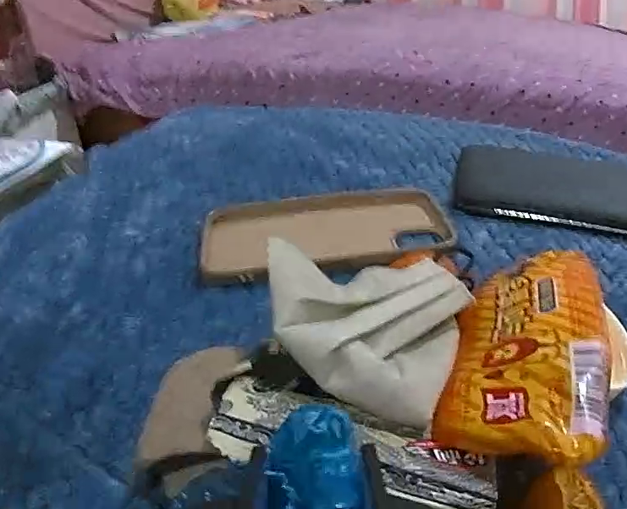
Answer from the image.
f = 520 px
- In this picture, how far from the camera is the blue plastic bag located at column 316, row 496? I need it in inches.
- 3.7 inches
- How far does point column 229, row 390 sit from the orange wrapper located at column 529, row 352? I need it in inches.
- 4.0 inches
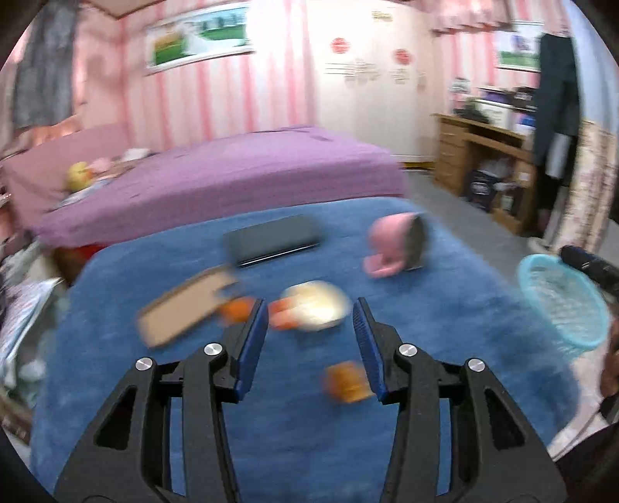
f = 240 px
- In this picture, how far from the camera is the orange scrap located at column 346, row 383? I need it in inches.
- 6.9 inches
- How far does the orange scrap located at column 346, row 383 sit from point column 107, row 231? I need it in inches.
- 46.0 inches
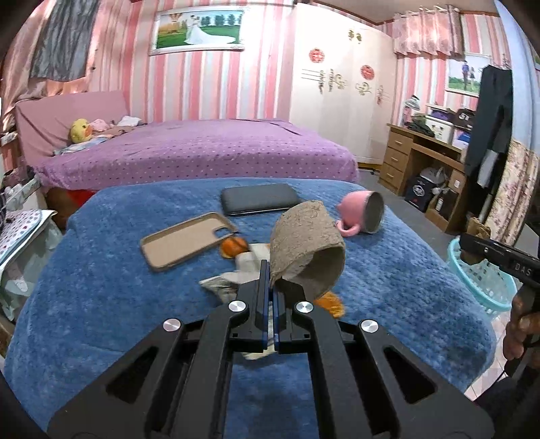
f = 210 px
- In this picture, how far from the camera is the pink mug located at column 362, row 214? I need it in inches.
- 12.8 inches
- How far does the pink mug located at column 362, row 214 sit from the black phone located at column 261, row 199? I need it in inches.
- 7.5 inches
